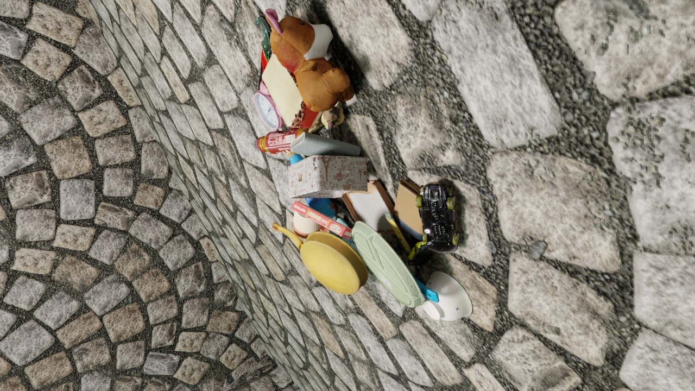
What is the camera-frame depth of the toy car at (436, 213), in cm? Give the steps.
Edge pixels: (434, 182), (441, 252)
Real span across the view: about 13.2 cm
Span in pixels = sqrt((441 - 434)^2 + (252 - 182)^2) = 70 px
Focal length: about 500 px
Distance from the camera = focal length * real span / span in pixels = 500 * 13.2 / 70 = 94.3 cm
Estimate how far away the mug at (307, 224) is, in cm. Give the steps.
Edge pixels: (305, 199), (305, 238)
Real span across the view: about 11.0 cm
Span in pixels = 238 - 199 = 39 px
Distance from the camera = focal length * real span / span in pixels = 500 * 11.0 / 39 = 141.0 cm
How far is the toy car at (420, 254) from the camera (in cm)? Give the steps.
Edge pixels: (410, 252), (433, 252)
Real span across the view: about 5.0 cm
Span in pixels = 433 - 410 = 23 px
Distance from the camera = focal length * real span / span in pixels = 500 * 5.0 / 23 = 108.7 cm
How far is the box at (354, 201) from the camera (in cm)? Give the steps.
Edge pixels: (290, 162), (393, 211)
Real span across the view: about 25.9 cm
Span in pixels = sqrt((393 - 290)^2 + (211 - 162)^2) = 114 px
Distance from the camera = focal length * real span / span in pixels = 500 * 25.9 / 114 = 113.6 cm
